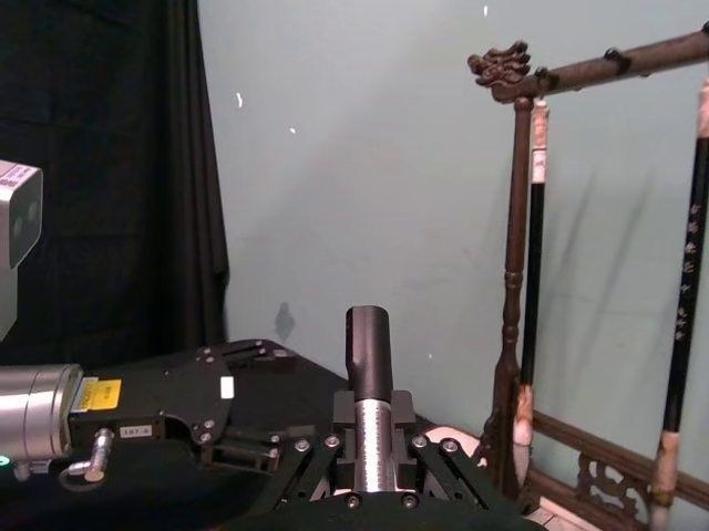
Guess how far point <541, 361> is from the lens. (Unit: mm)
419 mm

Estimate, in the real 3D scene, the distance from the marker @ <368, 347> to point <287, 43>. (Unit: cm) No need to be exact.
67 cm

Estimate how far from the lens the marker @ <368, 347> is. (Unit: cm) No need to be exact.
17 cm

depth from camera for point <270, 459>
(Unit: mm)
267 mm

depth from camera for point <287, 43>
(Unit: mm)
701 mm

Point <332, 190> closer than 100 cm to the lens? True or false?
True

